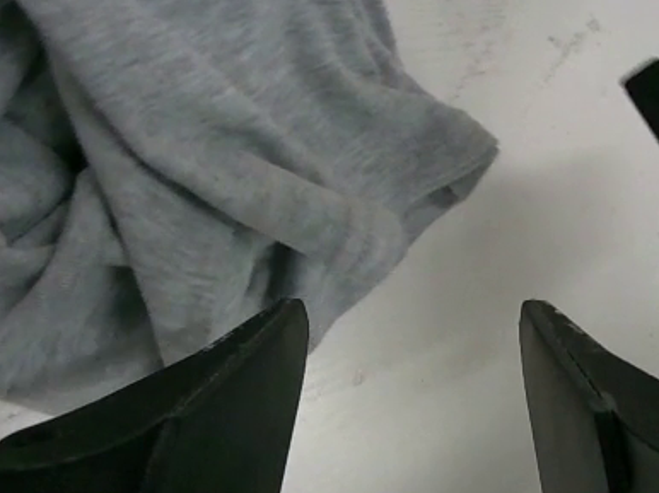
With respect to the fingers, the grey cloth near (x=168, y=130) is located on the left.
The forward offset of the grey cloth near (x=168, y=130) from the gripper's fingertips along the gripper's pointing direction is 3.8 centimetres.
